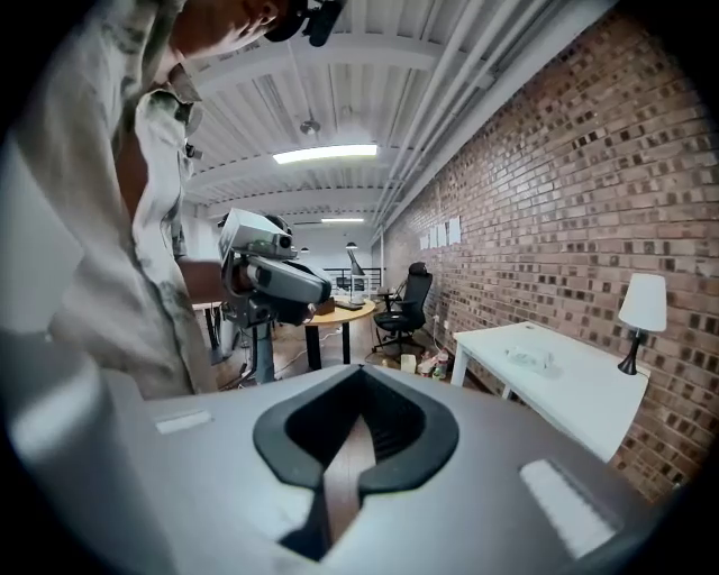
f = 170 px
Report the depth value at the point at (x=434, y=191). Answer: 209.3 cm
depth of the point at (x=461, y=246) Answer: 159.2 cm
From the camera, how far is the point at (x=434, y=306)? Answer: 227.0 cm
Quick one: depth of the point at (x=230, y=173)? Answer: 226.9 cm
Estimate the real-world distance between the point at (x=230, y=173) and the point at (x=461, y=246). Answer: 382.0 cm
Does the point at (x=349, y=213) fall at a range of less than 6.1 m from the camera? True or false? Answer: true
